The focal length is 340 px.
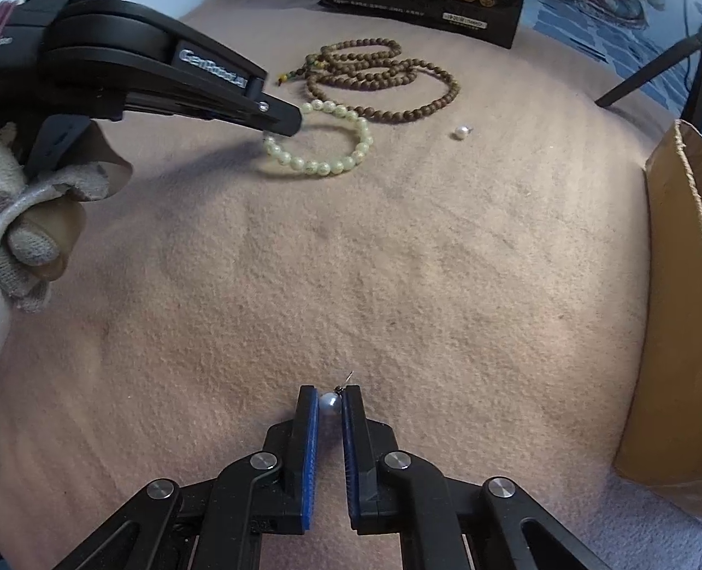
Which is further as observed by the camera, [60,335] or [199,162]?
[199,162]

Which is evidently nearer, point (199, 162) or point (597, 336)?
point (597, 336)

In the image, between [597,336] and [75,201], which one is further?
[597,336]

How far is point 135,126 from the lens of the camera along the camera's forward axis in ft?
0.72

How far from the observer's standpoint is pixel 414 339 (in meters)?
0.14

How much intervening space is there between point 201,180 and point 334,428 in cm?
15.7

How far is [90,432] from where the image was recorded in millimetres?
118

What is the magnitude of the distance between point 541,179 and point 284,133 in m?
0.15

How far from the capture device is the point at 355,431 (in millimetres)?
85

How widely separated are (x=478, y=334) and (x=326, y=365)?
0.214 ft

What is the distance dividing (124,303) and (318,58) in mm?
226

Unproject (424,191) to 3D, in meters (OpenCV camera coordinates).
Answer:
(0.039, -0.049, 0.170)

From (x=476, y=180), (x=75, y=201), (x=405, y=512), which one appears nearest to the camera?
(x=405, y=512)

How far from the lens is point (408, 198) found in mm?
168

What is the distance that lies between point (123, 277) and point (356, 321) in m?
0.13

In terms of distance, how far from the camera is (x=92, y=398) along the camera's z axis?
0.413 feet

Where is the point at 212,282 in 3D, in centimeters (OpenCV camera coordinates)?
(-6.5, -0.2, 15.0)

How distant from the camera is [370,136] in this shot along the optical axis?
0.19m

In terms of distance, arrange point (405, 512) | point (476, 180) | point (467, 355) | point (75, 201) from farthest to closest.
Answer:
point (476, 180)
point (467, 355)
point (75, 201)
point (405, 512)

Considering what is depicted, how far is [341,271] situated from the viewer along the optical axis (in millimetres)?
150

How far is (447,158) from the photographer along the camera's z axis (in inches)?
7.15

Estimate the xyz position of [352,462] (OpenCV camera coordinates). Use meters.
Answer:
(0.001, 0.043, 0.074)

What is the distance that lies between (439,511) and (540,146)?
0.739 feet
